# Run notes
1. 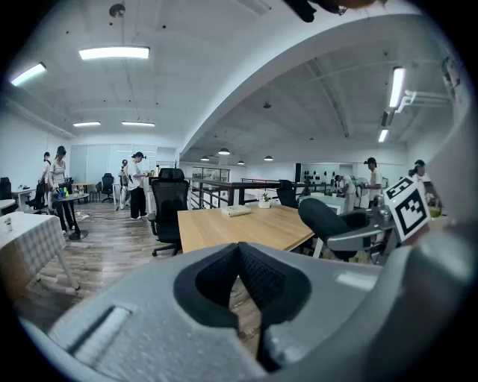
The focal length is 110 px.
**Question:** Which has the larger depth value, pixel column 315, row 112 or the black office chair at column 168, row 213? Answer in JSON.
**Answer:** {"answer": "pixel column 315, row 112"}

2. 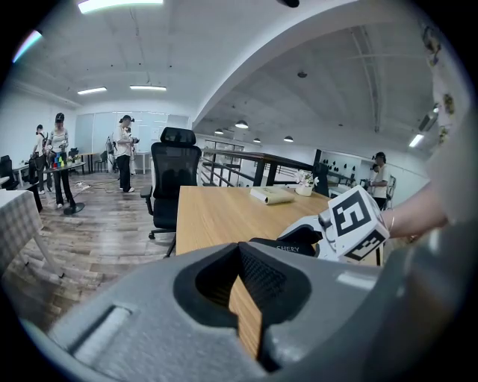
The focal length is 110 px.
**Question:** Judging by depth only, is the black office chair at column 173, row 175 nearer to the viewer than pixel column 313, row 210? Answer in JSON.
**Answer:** {"answer": false}

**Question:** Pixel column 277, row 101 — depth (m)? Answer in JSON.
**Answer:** {"answer_m": 3.84}

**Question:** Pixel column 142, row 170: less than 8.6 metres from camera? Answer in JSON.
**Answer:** {"answer": true}

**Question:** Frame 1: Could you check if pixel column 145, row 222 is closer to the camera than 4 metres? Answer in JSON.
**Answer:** {"answer": true}

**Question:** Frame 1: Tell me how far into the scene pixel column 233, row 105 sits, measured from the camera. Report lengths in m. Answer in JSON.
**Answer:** {"answer_m": 1.42}

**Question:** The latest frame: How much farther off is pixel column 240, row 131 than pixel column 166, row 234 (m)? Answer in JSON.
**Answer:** {"answer_m": 5.36}

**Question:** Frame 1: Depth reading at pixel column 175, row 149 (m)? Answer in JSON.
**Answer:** {"answer_m": 4.82}

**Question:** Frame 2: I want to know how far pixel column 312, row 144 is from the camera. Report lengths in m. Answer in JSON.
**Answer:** {"answer_m": 5.18}

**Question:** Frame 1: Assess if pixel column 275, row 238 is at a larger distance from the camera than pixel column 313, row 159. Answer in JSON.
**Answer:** {"answer": false}

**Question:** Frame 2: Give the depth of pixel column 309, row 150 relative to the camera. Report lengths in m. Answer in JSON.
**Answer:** {"answer_m": 5.41}

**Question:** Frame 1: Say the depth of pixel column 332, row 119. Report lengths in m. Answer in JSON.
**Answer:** {"answer_m": 3.17}

